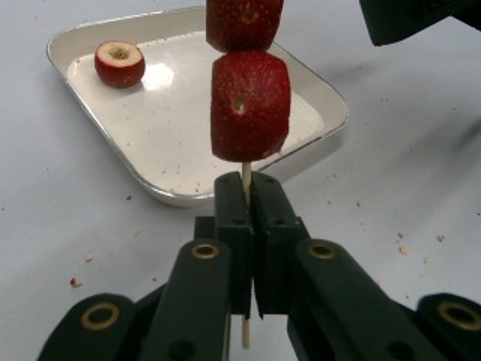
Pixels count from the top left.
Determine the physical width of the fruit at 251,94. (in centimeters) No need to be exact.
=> 2 centimeters
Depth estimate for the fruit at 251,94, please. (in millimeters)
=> 79 millimeters
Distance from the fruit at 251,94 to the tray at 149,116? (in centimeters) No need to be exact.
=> 12 centimeters
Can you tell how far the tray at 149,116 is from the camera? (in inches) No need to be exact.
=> 8 inches
